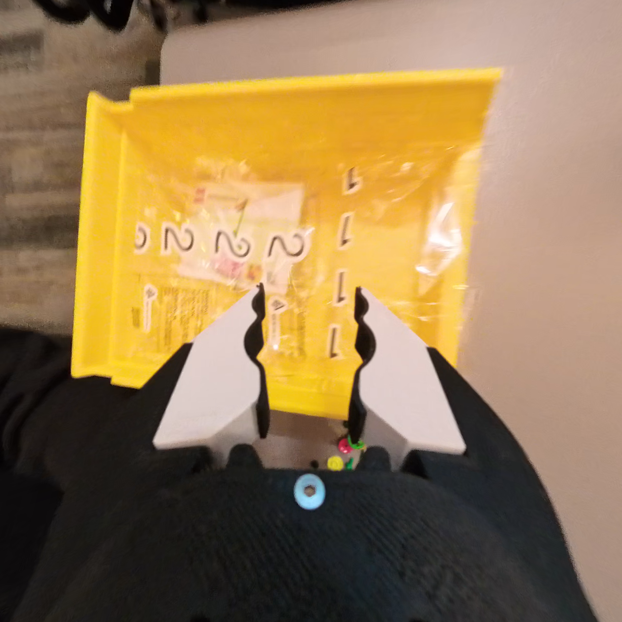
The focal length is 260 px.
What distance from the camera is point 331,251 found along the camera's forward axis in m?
0.28

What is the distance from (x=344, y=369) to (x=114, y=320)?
0.23 m

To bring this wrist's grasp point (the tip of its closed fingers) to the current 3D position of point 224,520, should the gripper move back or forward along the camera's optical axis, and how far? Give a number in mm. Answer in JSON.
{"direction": "back", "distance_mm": 107}

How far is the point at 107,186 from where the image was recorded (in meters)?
0.23

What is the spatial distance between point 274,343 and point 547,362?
26.8 cm

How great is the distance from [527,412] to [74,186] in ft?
5.33

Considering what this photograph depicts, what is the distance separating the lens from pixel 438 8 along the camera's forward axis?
0.26 meters

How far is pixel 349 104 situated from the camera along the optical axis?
0.614 feet

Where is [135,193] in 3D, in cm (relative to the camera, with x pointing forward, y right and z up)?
(25.0, -16.8, 11.3)

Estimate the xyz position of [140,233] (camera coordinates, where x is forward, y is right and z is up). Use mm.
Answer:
(258, -169, 77)

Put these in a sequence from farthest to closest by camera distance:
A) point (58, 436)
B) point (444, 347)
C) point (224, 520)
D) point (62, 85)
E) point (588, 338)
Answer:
point (62, 85), point (58, 436), point (588, 338), point (444, 347), point (224, 520)

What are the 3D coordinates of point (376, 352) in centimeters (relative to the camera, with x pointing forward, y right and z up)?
(8.9, 2.2, -1.4)

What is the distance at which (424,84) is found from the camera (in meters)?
0.17

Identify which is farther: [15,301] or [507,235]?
[15,301]

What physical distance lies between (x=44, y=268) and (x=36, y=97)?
2.438 ft

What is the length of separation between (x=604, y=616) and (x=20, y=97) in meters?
2.17

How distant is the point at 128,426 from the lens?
0.07m

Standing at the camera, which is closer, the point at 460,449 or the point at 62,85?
the point at 460,449

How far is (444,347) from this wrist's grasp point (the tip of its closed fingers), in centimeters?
13.8

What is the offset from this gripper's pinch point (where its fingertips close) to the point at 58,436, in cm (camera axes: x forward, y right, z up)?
(11.0, -25.5, -14.1)

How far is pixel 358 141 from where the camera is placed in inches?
8.71

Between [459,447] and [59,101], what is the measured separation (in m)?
1.80

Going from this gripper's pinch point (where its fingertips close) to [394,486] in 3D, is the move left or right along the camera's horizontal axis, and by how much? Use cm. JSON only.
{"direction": "right", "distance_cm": 1.6}

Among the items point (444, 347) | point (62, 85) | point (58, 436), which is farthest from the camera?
point (62, 85)

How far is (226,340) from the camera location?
0.305ft

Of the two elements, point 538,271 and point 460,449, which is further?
point 538,271

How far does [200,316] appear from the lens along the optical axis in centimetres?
29.8
